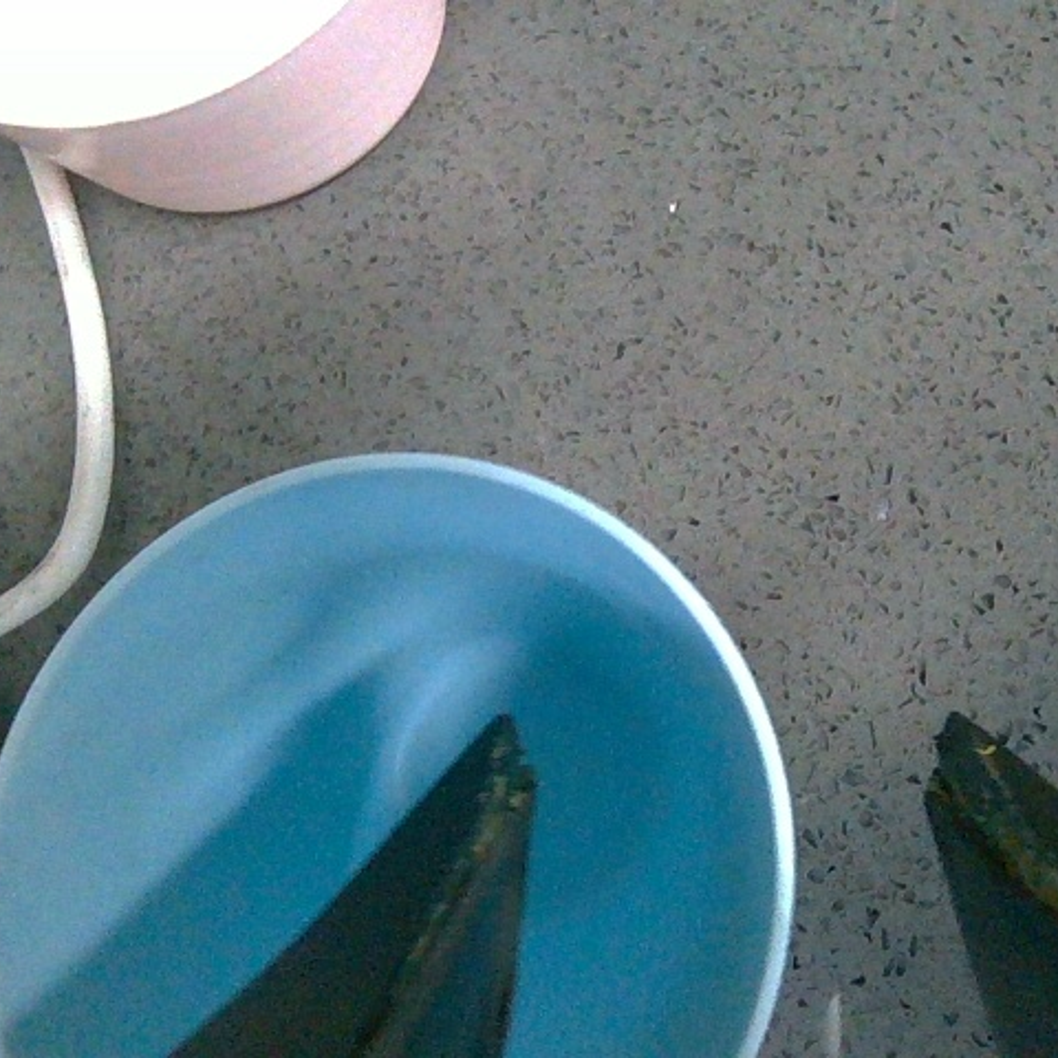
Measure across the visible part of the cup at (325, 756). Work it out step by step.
Actual size ≈ 8.1 cm
Edges: (3, 756), (779, 756)
Size in the image = 779 − 3 = 776 px
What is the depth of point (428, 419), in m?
0.187
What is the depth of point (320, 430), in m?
0.189
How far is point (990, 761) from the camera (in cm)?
8.8
